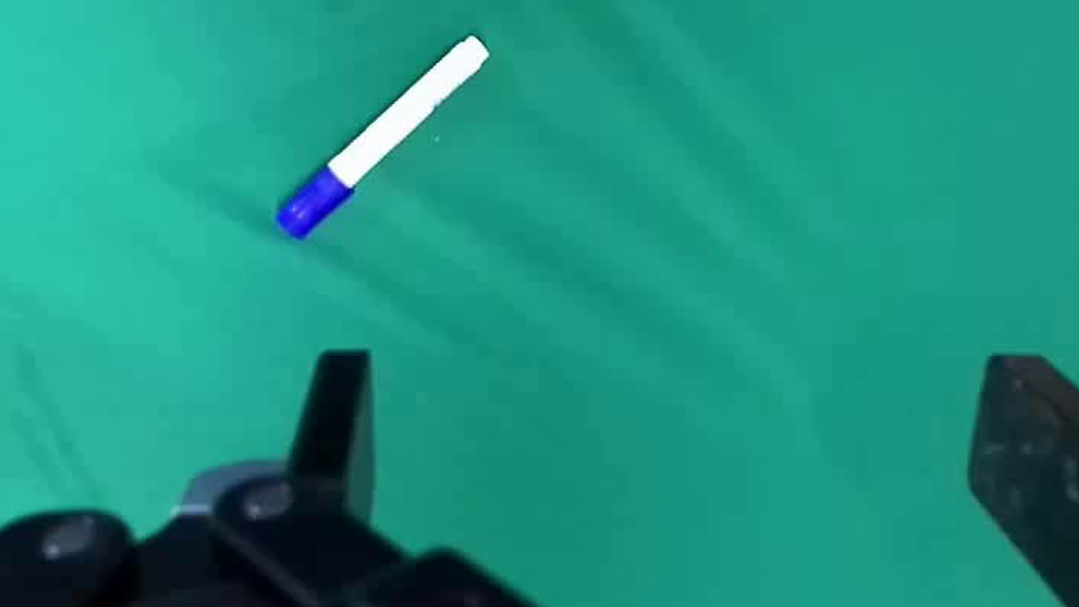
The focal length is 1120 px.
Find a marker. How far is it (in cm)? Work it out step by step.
Location: (311, 206)
Edge pixels: (286, 230), (478, 40)
Apparent span = √((478 - 286)² + (230 - 40)²) = 270 px
Physical span ≈ 13.2 cm
Depth = focal length · physical span / apparent span = 1120 · 13.2 / 270 = 54.8 cm
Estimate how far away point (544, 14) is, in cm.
56.2
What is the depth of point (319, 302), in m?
0.58
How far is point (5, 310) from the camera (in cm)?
54.1
